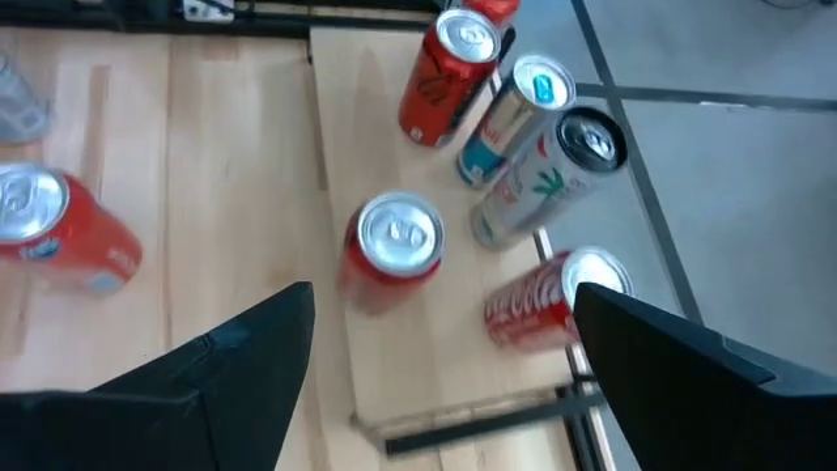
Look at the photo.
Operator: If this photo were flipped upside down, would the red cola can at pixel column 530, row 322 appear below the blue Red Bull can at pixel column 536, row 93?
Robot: No
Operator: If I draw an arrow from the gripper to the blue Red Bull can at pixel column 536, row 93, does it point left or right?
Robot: Right
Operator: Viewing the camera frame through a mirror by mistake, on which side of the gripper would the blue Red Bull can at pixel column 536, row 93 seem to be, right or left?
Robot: Left
